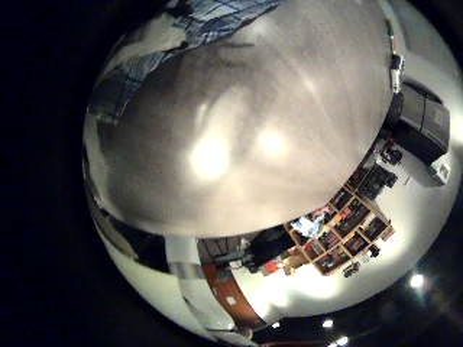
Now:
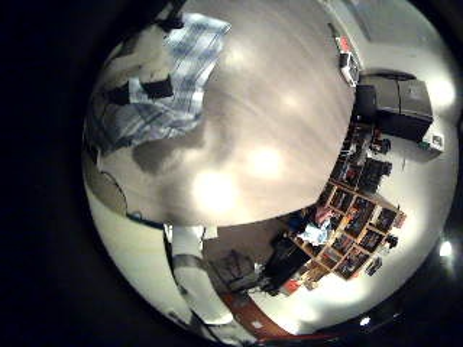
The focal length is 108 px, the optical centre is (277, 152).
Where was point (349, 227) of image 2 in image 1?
[339, 226]
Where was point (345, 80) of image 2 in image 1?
[390, 82]
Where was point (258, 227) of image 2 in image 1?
hidden
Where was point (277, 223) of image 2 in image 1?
hidden
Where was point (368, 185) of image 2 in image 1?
[368, 191]
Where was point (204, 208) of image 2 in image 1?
[207, 224]
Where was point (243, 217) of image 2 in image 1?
[253, 227]
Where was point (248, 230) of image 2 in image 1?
hidden
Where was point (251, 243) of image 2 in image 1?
hidden
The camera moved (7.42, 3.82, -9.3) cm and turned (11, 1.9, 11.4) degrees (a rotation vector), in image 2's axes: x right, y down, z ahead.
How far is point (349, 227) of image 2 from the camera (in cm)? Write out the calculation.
Match in image 1: (339, 226)
Lens distortion: too large to triangulate
Depth ≈ 145.4 cm
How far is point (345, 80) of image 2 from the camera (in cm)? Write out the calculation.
Match in image 1: (390, 82)
Lens distortion: too large to triangulate
Depth ≈ 45.8 cm
